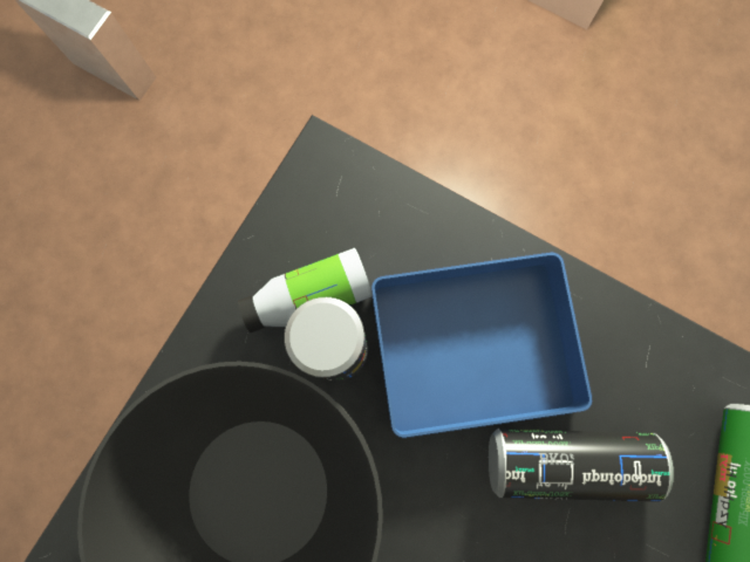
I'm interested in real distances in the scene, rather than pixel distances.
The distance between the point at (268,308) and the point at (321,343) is 11.4cm.
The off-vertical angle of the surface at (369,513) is 17°.
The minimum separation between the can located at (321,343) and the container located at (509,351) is 1.1cm.
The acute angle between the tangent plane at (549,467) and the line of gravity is 90°.
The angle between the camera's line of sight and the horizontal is 79°.
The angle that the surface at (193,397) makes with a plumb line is 25°.
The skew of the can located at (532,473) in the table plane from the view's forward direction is 87°.
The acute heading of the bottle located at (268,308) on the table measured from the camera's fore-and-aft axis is 71°.
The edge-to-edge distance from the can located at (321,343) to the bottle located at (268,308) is 0.5cm.
